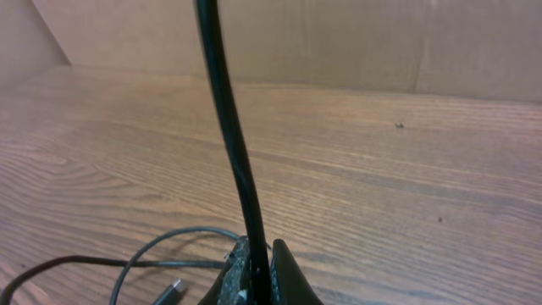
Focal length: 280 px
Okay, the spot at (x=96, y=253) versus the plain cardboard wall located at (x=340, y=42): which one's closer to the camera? The spot at (x=96, y=253).
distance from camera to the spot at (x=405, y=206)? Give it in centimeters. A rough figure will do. 23 centimeters.
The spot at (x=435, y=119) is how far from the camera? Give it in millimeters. 311 millimeters.
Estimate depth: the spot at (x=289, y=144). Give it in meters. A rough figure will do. 0.32 meters.
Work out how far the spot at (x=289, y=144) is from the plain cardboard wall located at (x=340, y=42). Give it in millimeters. 159 millimeters.
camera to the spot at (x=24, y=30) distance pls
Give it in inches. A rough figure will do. 27 inches.
